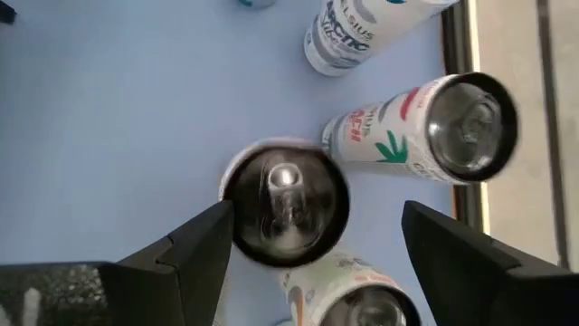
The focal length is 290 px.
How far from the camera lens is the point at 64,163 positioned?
23.6cm

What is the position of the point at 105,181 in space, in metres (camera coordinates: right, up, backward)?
(-0.157, -0.015, -0.242)

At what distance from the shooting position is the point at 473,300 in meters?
0.069

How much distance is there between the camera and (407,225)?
9.9cm

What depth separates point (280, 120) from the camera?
276 millimetres

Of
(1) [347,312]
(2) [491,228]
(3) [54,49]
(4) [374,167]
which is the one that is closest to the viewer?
(1) [347,312]

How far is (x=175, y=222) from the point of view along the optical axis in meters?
0.250

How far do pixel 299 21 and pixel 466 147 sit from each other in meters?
0.210

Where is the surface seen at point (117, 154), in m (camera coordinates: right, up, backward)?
(-0.149, 0.008, -0.245)

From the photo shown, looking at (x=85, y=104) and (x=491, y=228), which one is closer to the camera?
(x=85, y=104)

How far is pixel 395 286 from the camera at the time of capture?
5.12 inches

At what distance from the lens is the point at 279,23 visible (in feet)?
0.927

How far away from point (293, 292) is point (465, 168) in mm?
117

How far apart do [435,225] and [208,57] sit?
0.812 ft

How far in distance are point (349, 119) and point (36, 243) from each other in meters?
0.264

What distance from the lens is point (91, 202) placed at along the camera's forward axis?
0.782 ft

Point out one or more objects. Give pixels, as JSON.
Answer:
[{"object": "can", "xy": [285, 201]}]

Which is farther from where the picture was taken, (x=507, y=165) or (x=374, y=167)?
(x=374, y=167)
